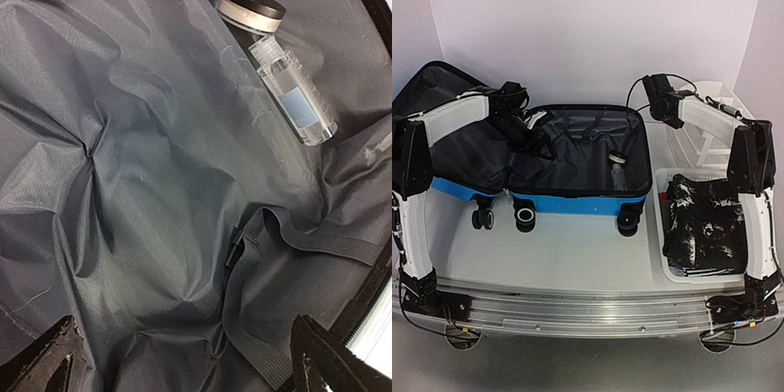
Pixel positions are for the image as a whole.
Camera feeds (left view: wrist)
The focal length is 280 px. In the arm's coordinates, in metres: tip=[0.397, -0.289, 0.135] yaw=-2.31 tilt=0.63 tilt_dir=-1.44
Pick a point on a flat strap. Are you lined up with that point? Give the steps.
Flat strap: at (302, 238)
Where the gripper would land if lowered straight down: (126, 269)
Error right in the image ≈ 0.156 m
Error up in the image ≈ 0.012 m
Image right, in the arm's axes = (cos(yaw), sin(yaw)) = (cos(-2.31), sin(-2.31)) = (-0.674, -0.739)
Image up, in the arm's axes = (-sin(yaw), cos(yaw)) = (0.739, -0.674)
Move = error right × image right + error up × image up = 0.156 × (-0.674, -0.739) + 0.012 × (0.739, -0.674) = (-0.096, -0.123) m
Target = tip + move = (0.397, -0.289) + (-0.096, -0.123) = (0.301, -0.412) m
Distance to move = √((-0.096)² + (-0.123)²) = 0.156 m
Lined up (within 0.02 m)? 0.156 ≥ 0.02, so no
